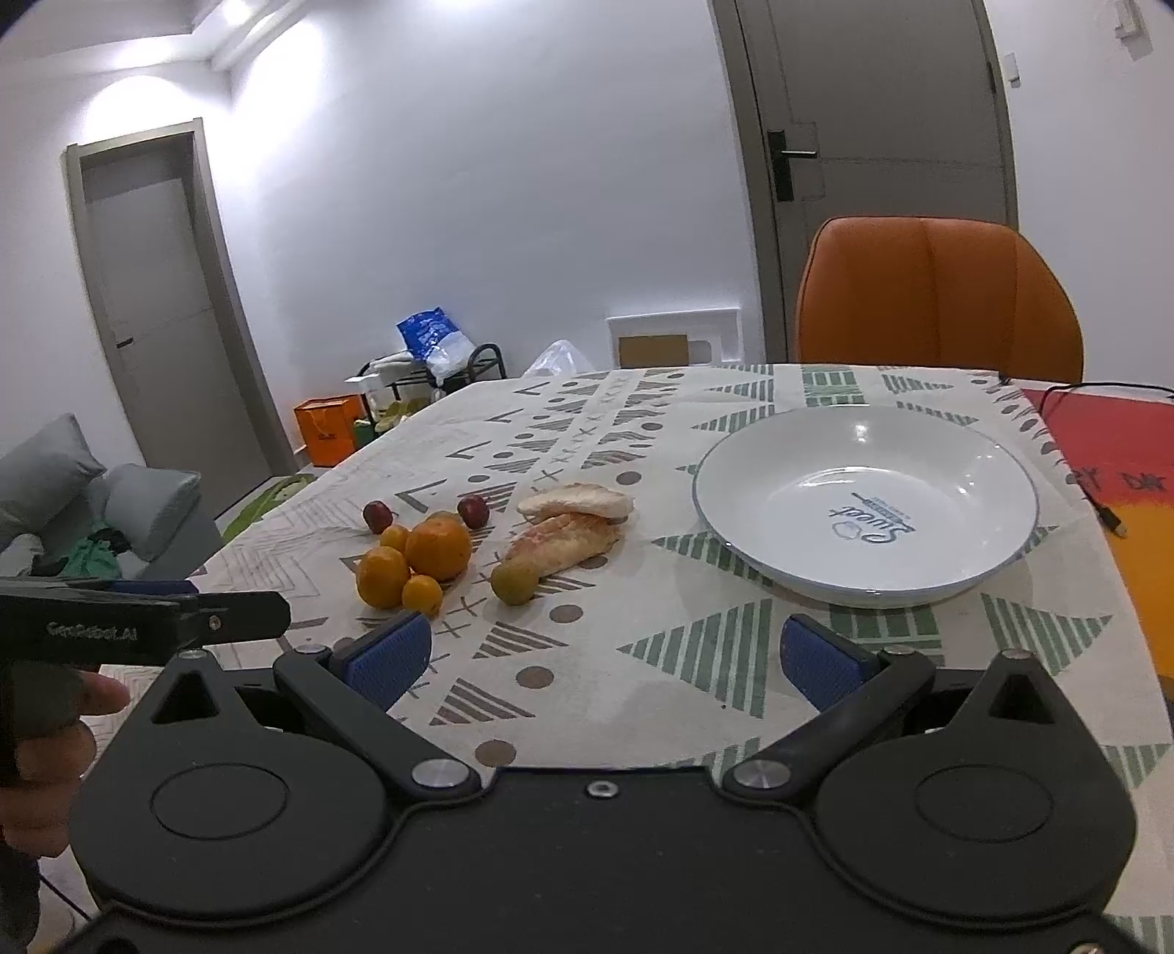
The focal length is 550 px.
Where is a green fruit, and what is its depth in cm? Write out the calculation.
Location: (515, 581)
Opposite edges: (498, 565), (531, 598)
Size in pixels = √((531 - 498)² + (598 - 565)²) = 47 px
Physical size ≈ 2.6 cm
Depth = focal length · physical size / size in pixels = 550 · 2.6 / 47 = 30.4 cm
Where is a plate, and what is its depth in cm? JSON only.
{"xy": [853, 505], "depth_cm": 32.3}
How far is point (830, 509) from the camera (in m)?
0.324
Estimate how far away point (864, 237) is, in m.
0.702
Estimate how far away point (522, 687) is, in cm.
25.0
